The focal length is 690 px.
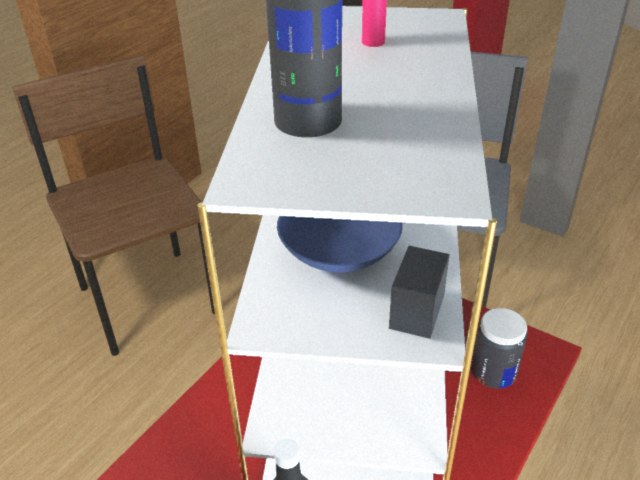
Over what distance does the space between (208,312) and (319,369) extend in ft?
5.192

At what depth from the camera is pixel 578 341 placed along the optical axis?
2.410m

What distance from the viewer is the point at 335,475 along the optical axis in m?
1.116

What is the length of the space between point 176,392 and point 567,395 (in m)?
1.268

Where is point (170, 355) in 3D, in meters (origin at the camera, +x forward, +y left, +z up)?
(2.394, 0.516, -0.399)

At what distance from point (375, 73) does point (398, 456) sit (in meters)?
0.495

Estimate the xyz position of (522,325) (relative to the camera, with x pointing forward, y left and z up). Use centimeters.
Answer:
(119.5, -34.9, -14.7)

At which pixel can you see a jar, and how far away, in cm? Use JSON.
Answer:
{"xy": [499, 348], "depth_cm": 118.2}

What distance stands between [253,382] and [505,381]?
1.492 feet

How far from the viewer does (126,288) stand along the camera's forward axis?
265.8 centimetres

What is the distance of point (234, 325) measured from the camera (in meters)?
0.816

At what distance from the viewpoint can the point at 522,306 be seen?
2.546 m

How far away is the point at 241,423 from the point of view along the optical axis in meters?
1.206

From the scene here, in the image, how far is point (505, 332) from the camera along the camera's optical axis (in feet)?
3.882

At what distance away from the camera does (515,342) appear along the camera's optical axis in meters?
1.177

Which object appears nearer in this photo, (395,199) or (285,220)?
(395,199)

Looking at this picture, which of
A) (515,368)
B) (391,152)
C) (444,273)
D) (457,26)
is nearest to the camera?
(391,152)

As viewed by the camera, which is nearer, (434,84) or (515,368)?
(434,84)
